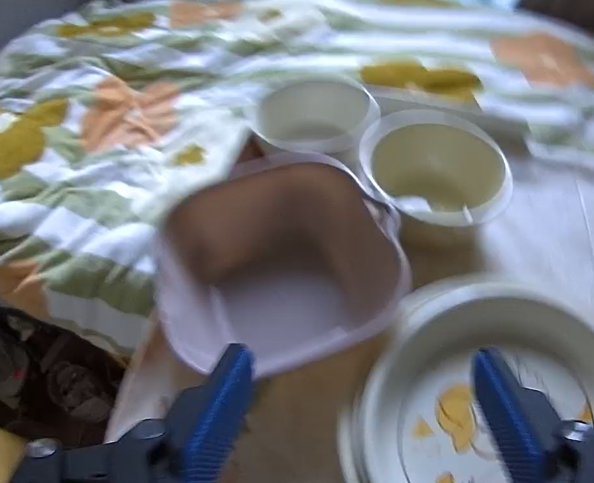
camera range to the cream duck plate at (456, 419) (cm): 20
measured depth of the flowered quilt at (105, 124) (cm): 75
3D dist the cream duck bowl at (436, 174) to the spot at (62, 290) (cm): 56
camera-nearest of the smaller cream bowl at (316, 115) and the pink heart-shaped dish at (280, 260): pink heart-shaped dish
